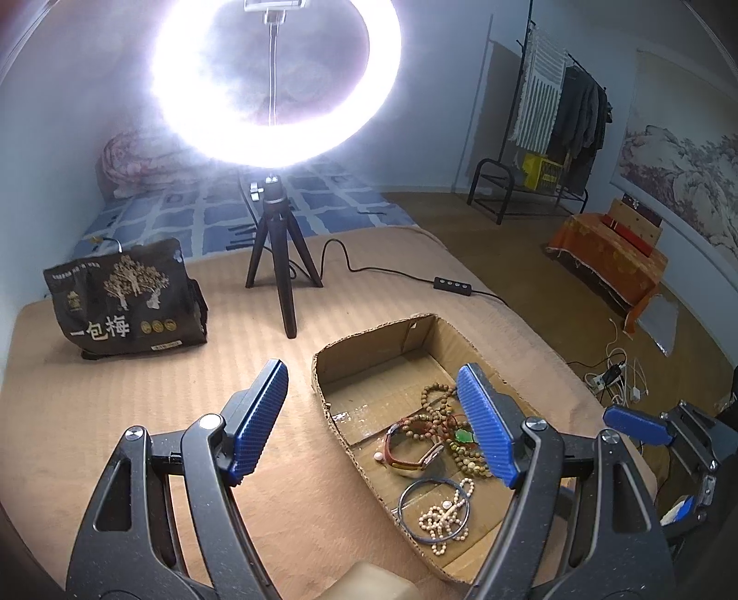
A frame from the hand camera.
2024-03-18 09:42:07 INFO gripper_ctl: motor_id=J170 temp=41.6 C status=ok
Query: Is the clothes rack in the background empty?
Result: No, clothes hang on it.
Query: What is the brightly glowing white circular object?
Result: It is a ring light.
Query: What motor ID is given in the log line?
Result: J170
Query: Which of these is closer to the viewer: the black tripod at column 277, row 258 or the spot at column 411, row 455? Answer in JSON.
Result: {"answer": "spot at column 411, row 455"}
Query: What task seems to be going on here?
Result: The gripper seems to be handling beaded jewelry and bangles in a container.
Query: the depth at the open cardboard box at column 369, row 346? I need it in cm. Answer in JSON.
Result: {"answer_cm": 31.3}
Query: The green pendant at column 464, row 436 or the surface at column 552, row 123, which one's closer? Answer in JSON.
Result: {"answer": "green pendant at column 464, row 436"}
